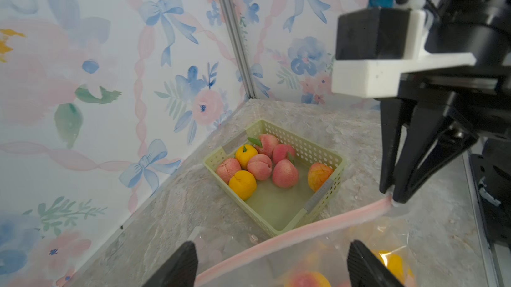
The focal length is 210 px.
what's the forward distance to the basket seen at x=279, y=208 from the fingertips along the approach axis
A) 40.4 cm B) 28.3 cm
B) 28.3 cm
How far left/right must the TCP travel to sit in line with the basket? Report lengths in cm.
Right: 1.2 cm
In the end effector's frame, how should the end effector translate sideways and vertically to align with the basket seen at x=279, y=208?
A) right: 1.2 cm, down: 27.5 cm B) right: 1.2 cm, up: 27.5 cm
A) right: 1.2 cm, down: 27.5 cm
